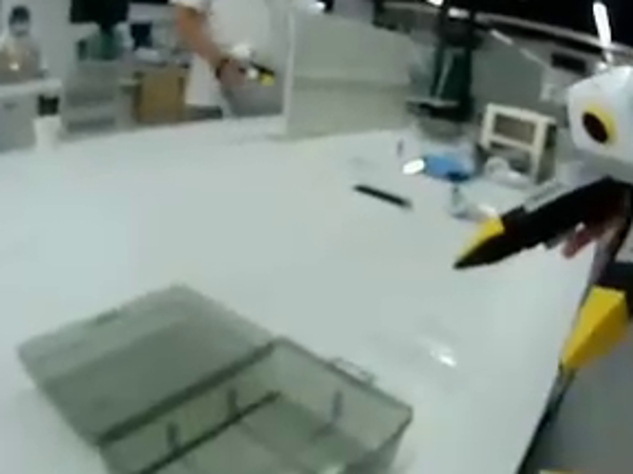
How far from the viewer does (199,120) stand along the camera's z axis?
1.626 meters

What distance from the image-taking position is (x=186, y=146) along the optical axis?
1090 mm

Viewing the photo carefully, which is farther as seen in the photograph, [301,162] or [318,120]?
[318,120]

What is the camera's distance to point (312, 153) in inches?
45.19

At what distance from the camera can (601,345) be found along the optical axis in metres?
0.205

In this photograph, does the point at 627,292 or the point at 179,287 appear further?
the point at 179,287

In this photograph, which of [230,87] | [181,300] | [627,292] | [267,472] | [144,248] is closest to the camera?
[627,292]

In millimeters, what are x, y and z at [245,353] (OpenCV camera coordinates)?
(-53, 89, 346)

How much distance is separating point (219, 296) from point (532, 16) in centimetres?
555.6

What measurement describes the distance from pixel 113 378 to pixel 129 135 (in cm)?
102.5

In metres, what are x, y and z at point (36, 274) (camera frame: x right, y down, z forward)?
(-0.312, 0.037, 0.457)

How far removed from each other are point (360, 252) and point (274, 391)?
0.304 metres

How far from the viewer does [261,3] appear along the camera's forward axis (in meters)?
1.505

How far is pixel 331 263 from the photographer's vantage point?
576 mm

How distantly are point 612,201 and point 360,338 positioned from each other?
25.8cm

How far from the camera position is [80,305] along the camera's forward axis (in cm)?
41.8

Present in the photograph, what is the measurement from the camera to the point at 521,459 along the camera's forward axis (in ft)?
1.006

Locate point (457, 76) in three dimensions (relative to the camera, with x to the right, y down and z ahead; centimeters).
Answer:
(67.0, -75.6, 204.2)

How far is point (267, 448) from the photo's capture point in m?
0.294

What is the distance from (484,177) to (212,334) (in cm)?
98.0

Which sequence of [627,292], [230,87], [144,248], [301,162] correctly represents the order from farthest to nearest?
[230,87] > [301,162] > [144,248] > [627,292]

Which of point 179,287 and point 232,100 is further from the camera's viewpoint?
point 232,100

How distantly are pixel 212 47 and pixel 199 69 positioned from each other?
0.126m
